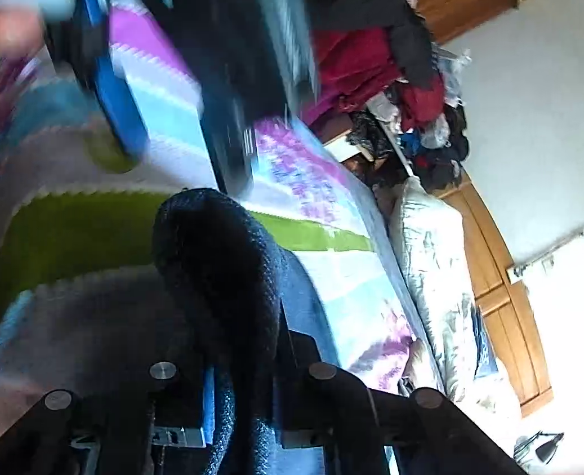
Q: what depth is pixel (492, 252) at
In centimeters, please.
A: Around 169.6 cm
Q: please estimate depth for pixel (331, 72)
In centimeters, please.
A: Around 102.8 cm
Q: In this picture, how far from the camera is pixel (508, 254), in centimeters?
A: Around 166.4 cm
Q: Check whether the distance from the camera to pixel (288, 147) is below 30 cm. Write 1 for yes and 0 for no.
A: 0
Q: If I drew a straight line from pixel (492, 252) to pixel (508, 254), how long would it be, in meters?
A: Around 0.100 m
